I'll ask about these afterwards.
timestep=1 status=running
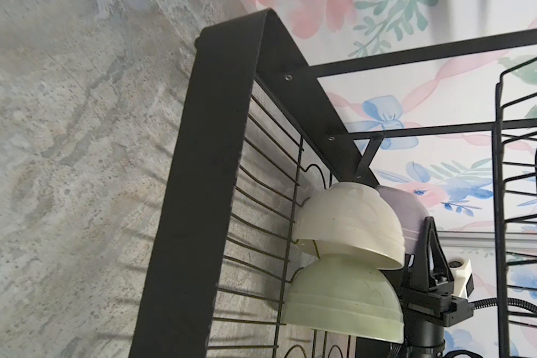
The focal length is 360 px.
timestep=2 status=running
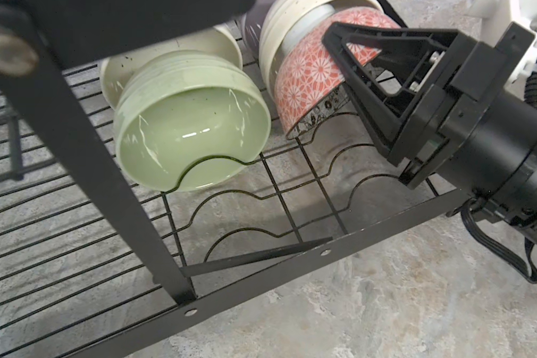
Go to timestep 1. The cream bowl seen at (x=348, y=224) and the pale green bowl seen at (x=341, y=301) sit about 5.9 cm from each other.
